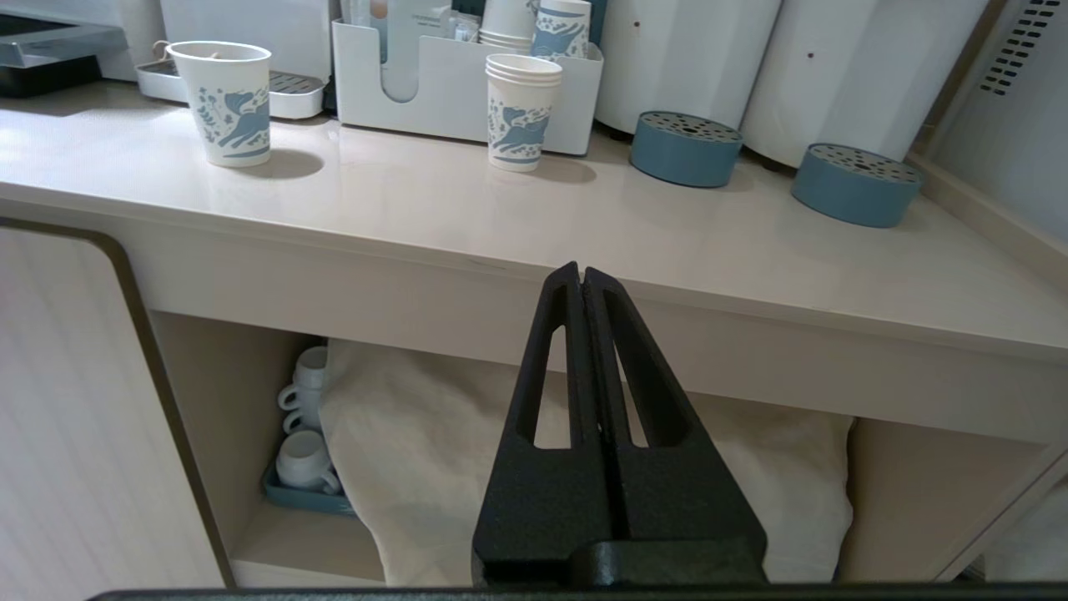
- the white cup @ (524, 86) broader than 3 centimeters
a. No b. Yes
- b
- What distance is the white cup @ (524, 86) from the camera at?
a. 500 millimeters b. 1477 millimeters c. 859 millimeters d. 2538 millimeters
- a
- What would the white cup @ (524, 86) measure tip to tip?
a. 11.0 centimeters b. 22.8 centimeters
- a
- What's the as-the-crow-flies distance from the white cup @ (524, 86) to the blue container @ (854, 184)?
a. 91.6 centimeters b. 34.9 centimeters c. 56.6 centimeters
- b
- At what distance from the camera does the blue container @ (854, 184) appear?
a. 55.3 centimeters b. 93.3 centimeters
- a
